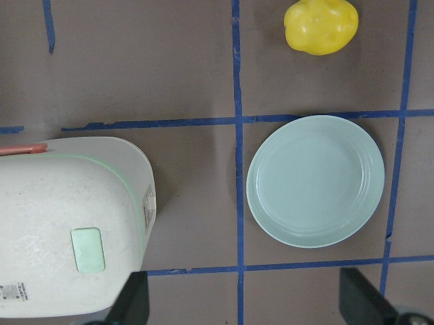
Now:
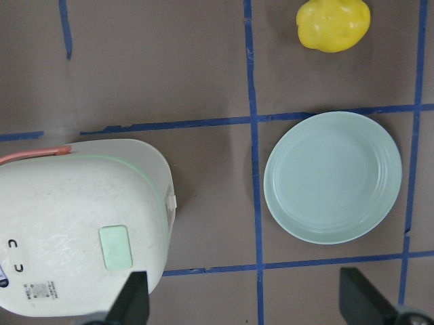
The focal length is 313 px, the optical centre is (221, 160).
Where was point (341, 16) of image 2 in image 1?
[328, 19]
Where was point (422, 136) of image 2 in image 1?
[406, 142]
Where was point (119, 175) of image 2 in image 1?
[93, 176]
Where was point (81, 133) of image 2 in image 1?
[62, 129]
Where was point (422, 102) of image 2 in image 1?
[407, 108]
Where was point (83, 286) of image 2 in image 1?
[55, 287]
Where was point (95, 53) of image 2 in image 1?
[78, 47]
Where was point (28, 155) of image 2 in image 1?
[1, 152]
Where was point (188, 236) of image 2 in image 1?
[170, 236]
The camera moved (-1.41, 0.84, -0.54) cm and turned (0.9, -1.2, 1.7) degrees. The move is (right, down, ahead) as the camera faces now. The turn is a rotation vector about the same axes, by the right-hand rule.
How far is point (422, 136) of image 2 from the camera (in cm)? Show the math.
Match in image 1: (406, 142)
Lens distortion: small
Corrected for the turn = (406, 142) rotated by (-0.9, 1.2, -1.7) degrees = (414, 141)
Parallax in x = 414 − 422 = -8 px, too small to triangulate
Estimated depth ≈ 46.2 cm
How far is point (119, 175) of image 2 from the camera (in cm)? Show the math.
Match in image 1: (93, 176)
Lens distortion: small
Corrected for the turn = (93, 176) rotated by (-0.9, 1.2, -1.7) degrees = (101, 184)
Parallax in x = 101 − 119 = -18 px
Pixels from centre = 101 − 221 = -120 px
Depth = (focal length × move right − pixels from centre × move ahead) / parallax = (313 × (-1.41) − (-120) × (-0.54)) / (-18) = (-441.33 − 64.8) / (-18) = -506.13 / (-18) = 28.1 cm
